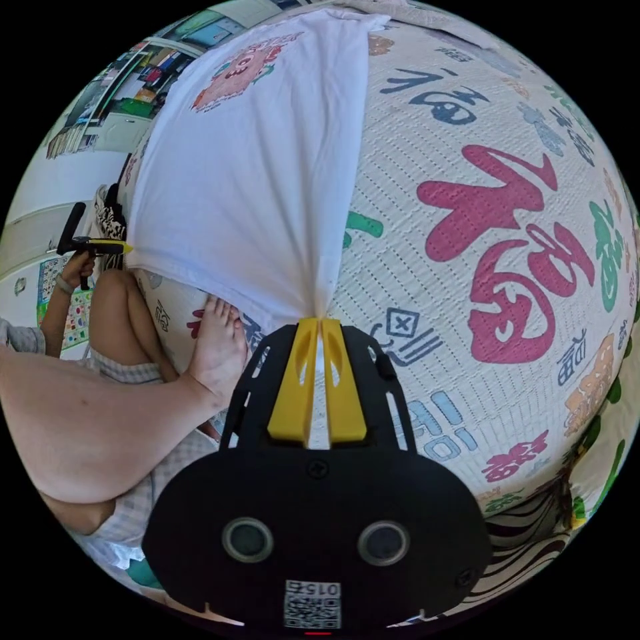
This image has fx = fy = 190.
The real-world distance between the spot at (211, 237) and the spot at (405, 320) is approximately 224 millimeters.
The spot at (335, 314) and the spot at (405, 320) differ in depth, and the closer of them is the spot at (405, 320).
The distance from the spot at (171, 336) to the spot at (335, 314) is 343 millimeters.
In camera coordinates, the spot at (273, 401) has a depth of 68 millimeters.
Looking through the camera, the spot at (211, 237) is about 187 millimeters away.
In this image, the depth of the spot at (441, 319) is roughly 125 millimeters.
